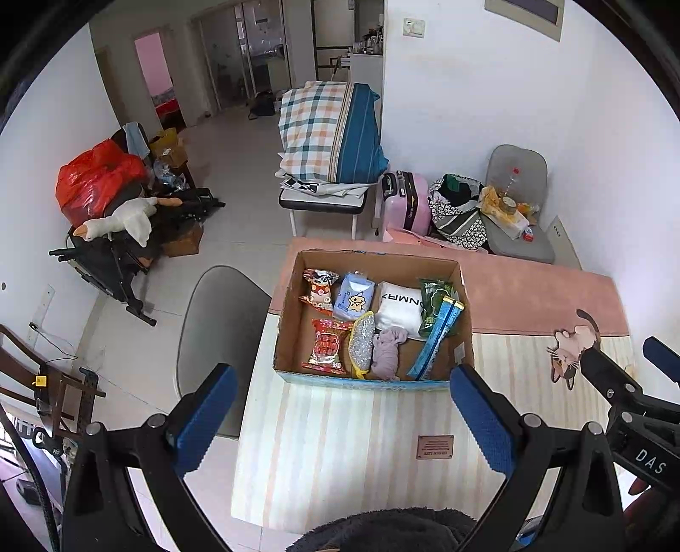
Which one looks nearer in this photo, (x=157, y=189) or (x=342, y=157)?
(x=342, y=157)

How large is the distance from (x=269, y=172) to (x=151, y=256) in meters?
1.232

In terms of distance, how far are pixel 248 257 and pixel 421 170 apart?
114.9 cm

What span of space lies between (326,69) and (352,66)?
5.096ft

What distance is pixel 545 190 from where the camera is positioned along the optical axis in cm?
104.5

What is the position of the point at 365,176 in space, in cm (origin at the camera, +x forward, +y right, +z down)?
(113.7, 10.7, -52.2)

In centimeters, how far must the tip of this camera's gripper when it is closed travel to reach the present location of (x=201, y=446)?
8.2

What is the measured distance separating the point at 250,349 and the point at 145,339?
123.2 centimetres

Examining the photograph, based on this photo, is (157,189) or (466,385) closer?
(466,385)

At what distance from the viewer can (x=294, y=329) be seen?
1.676 ft

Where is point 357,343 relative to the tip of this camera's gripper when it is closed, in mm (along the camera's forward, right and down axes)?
(345, 29, 68)

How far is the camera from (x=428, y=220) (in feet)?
3.735

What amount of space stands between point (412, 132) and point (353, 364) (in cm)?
111.6

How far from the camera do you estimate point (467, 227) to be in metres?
1.121

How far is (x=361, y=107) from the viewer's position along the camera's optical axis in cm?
103.4

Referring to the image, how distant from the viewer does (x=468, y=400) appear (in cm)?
9.1

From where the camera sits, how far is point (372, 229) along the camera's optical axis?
1648 millimetres

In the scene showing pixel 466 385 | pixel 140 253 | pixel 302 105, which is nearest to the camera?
pixel 466 385

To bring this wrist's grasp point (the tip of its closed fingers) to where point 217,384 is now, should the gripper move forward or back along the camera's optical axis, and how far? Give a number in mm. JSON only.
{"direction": "back", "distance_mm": 39}

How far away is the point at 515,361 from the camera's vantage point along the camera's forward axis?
48.0 cm

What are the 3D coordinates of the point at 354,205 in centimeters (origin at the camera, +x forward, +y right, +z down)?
(117.2, 5.6, -38.7)

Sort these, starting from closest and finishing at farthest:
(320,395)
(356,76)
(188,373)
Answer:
(188,373) < (320,395) < (356,76)

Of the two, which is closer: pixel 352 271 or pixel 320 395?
pixel 320 395

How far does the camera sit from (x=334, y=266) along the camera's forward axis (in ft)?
1.797

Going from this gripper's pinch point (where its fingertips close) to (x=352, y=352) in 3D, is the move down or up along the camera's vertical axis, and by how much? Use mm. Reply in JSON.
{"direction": "down", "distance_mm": 85}

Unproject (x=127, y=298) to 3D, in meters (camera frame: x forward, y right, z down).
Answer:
(1.191, -1.314, 0.064)

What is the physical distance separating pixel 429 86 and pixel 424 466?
1.313 meters
